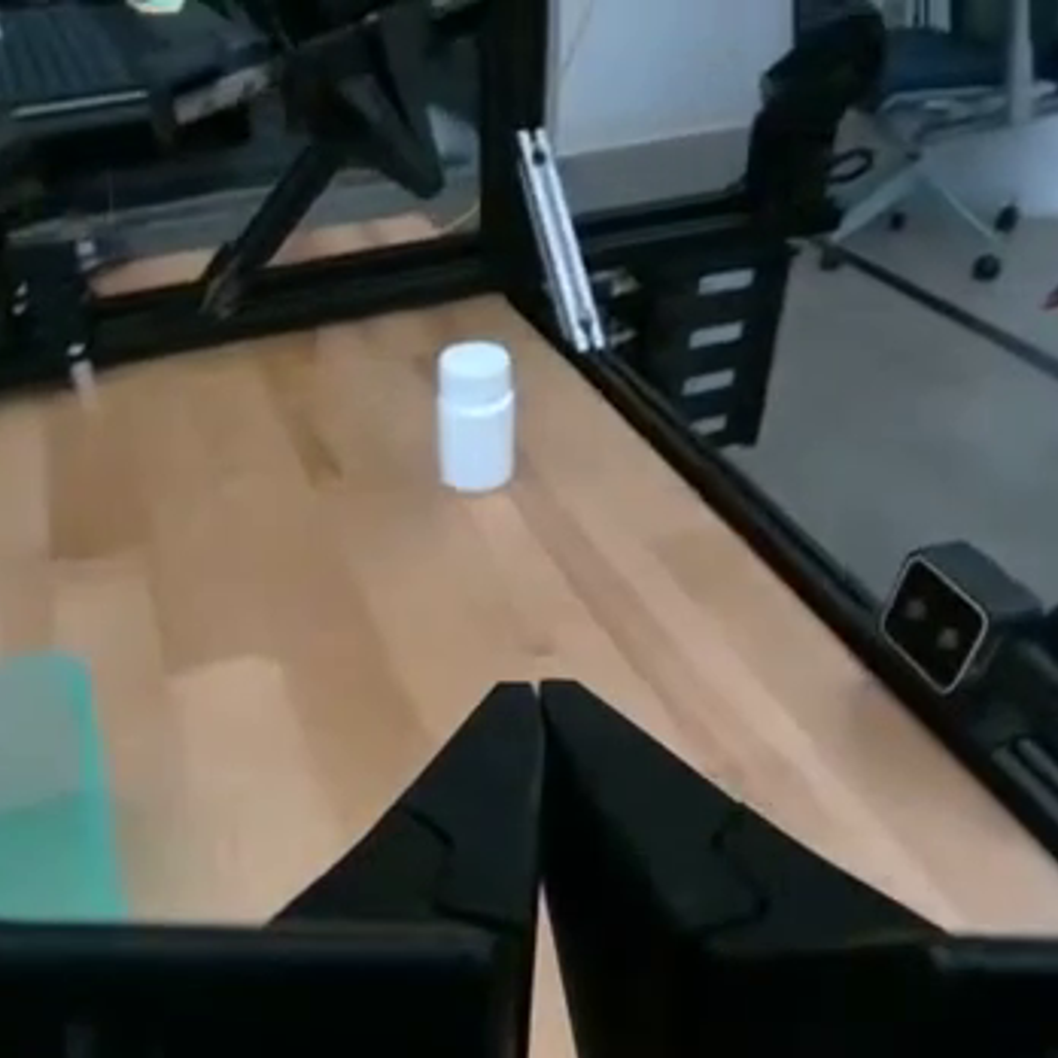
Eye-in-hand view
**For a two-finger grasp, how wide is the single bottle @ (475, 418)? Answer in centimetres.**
around 4.0 centimetres

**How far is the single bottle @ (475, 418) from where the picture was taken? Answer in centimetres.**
around 49.7 centimetres

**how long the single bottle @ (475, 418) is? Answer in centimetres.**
around 7.7 centimetres

